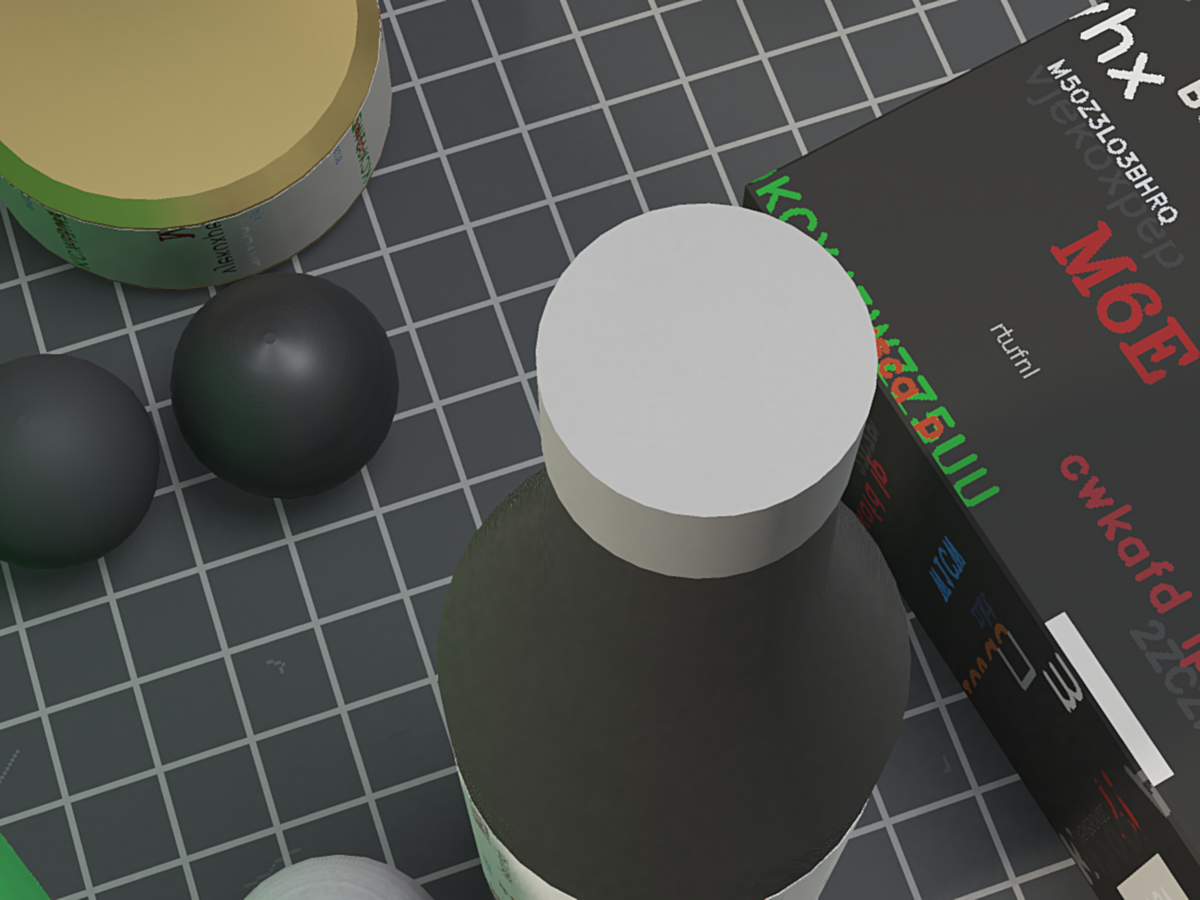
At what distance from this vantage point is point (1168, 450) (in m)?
0.375

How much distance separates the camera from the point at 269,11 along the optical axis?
1.433ft

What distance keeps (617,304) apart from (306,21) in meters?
0.255

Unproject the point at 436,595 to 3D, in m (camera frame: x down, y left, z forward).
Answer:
(0.028, 0.031, 0.430)

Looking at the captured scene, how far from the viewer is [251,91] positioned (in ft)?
1.412

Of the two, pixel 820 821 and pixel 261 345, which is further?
pixel 261 345

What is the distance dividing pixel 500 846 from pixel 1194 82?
197 mm

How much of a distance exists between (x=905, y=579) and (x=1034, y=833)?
52 millimetres

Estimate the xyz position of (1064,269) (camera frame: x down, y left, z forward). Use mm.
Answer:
(-31, -80, 388)

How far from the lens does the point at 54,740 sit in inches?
16.53

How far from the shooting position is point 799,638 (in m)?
0.242

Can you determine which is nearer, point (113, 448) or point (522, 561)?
point (522, 561)

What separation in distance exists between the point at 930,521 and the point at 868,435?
2.0cm

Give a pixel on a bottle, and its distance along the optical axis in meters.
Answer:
(681, 581), 0.210 meters

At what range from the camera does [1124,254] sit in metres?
0.389

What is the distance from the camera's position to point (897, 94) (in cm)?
47.0

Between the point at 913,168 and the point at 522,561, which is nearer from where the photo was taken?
the point at 522,561

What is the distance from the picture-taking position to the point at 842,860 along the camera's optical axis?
1.351ft
